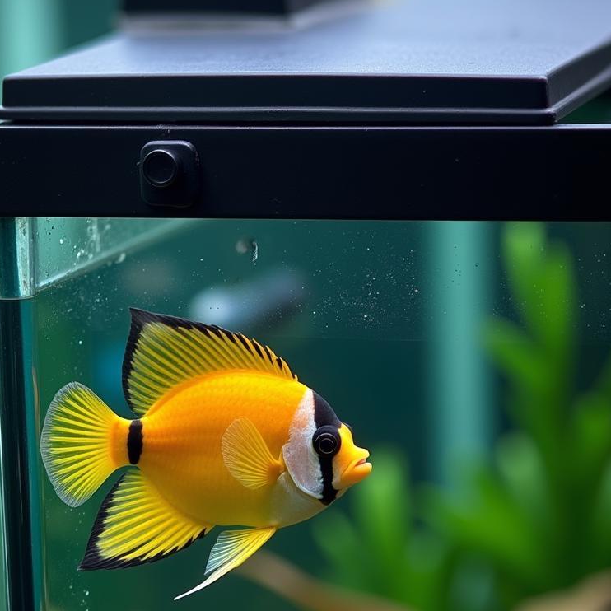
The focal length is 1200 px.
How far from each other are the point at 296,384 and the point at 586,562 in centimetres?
127

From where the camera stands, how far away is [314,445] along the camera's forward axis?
0.43m

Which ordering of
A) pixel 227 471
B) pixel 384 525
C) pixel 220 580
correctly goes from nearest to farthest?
1. pixel 227 471
2. pixel 220 580
3. pixel 384 525

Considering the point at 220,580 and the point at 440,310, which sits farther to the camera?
the point at 220,580

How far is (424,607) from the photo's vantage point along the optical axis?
164cm

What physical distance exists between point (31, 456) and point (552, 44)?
0.32 metres

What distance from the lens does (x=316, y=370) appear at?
0.51m

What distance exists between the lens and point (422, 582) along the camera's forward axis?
1639 millimetres

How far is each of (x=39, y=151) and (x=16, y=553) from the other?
6.5 inches

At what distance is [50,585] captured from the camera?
1.64ft

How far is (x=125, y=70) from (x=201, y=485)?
0.62 feet

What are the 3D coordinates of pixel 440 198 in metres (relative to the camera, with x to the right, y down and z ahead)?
(0.05, -0.04, 0.47)

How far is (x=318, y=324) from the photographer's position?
1.59ft

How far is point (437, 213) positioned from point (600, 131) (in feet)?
0.23

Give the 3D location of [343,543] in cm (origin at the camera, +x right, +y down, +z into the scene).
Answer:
(5, 33, 164)

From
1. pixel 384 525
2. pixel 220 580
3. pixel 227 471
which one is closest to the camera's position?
pixel 227 471

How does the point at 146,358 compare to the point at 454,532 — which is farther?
the point at 454,532

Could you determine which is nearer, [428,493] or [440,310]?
[440,310]

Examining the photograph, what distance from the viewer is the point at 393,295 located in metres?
0.48

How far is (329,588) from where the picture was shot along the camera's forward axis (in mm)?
1647

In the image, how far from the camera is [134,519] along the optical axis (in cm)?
47

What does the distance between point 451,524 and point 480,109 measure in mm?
1212

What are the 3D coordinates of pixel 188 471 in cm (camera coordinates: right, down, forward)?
(-4, 6, 45)
